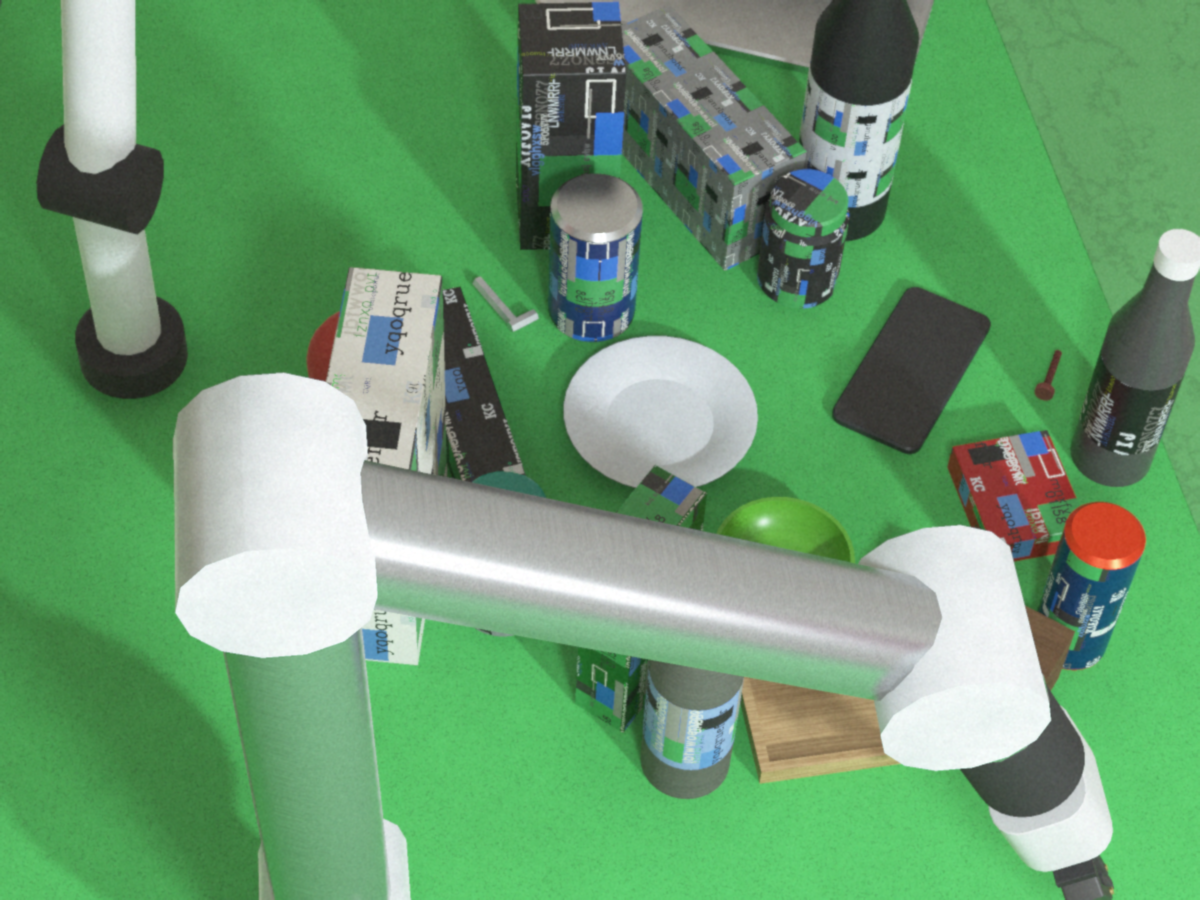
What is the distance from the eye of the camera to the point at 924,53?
80.78 inches

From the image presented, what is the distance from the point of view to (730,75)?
1.890 m

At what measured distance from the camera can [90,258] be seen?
1.710m

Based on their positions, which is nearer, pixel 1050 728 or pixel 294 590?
pixel 294 590

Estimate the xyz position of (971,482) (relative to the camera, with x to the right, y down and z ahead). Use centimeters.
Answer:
(26.4, 2.3, 175.9)

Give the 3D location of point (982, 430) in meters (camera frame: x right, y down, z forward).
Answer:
(0.282, -0.014, 1.821)

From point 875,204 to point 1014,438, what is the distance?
23.3 cm

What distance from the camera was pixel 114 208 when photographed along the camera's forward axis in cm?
164.6

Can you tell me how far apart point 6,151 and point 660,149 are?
1.694 feet

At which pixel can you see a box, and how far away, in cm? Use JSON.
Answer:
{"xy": [565, 104], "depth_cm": 178.2}

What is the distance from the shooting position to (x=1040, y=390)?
72.14 inches

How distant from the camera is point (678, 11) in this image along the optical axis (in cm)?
205.4

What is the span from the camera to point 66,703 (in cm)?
165.7

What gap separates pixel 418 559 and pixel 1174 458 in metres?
1.899

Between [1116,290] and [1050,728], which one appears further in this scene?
[1116,290]

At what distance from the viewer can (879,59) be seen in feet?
5.814

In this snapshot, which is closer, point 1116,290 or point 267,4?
point 267,4

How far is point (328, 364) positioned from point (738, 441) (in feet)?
0.984
